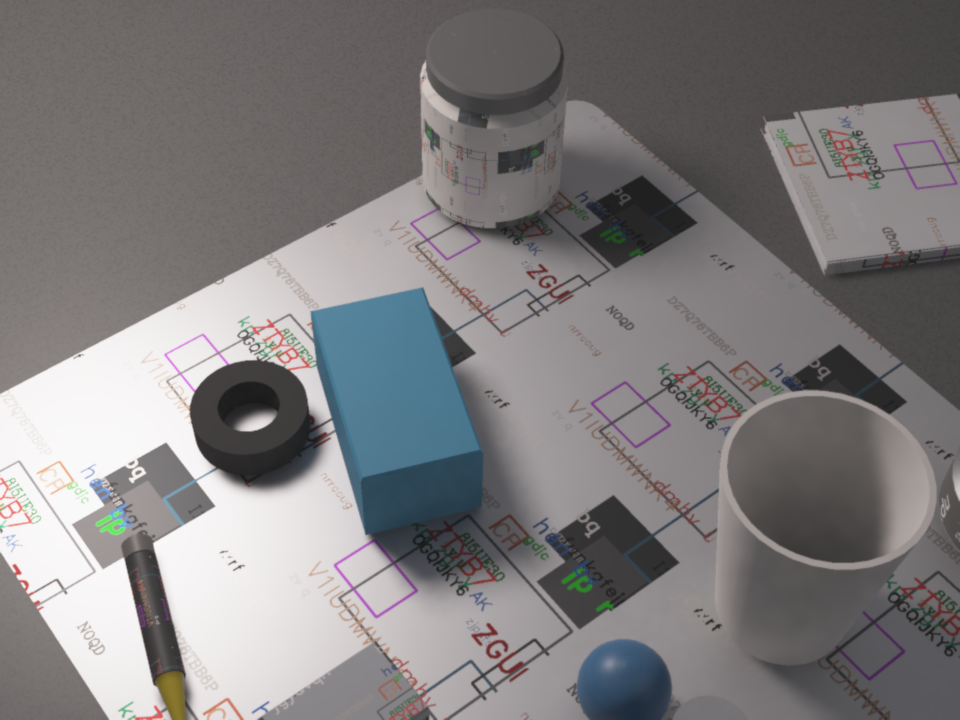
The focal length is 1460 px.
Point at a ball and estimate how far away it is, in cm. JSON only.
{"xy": [624, 682], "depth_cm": 63.6}
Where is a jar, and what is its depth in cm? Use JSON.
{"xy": [493, 117], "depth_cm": 79.0}
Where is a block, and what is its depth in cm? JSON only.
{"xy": [397, 410], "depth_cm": 71.4}
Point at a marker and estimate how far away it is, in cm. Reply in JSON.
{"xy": [155, 622], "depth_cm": 67.9}
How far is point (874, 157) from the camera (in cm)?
88.7
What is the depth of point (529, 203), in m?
0.845
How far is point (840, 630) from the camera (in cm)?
66.0
